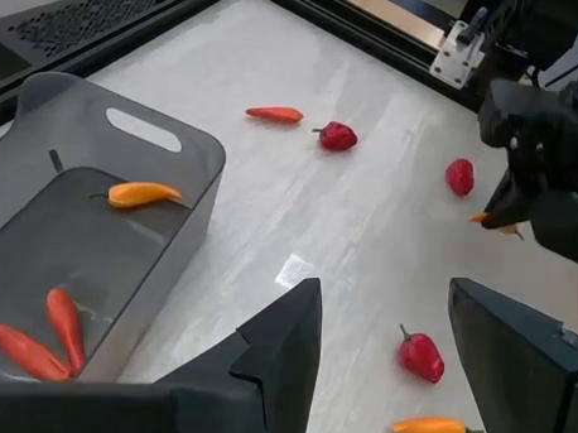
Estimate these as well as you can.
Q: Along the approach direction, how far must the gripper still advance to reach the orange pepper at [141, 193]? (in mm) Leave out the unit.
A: 211
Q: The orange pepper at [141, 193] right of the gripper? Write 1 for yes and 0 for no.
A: 0
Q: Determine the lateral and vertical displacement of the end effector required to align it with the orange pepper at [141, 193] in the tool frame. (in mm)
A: left 170 and down 25
